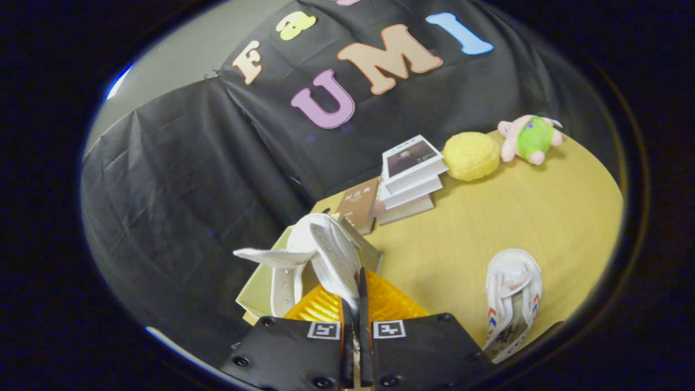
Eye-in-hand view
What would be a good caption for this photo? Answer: A robot gripper works at a wooden table with shoes, books and soft toys, in front of a black cloth with colorful letters.
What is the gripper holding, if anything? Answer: a white shoe
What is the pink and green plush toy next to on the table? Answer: a round yellow object
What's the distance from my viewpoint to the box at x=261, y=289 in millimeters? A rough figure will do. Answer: 328 millimetres
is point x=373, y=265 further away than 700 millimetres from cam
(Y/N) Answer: N
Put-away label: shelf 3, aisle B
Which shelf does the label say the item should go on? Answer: The label says it should go on shelf 3.
